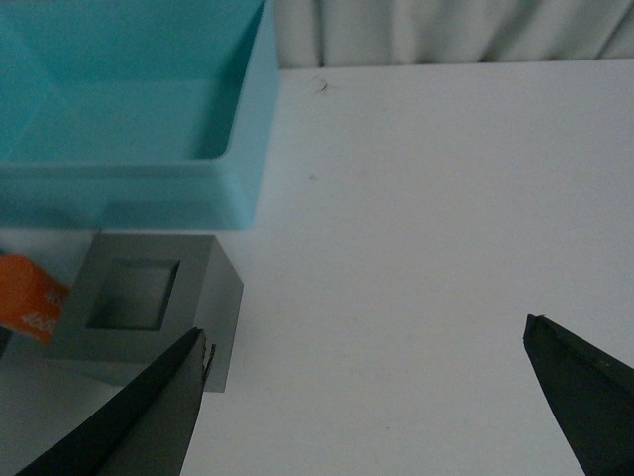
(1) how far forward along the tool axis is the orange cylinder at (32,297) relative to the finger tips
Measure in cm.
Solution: 13.8 cm
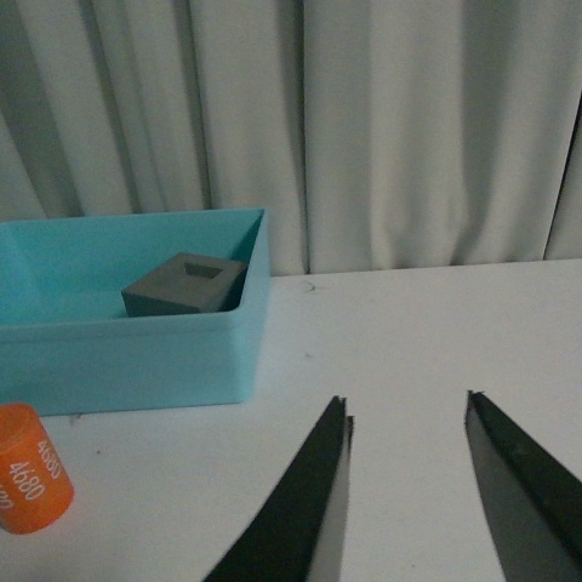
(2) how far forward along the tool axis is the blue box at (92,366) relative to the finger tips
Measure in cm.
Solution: 24.5 cm
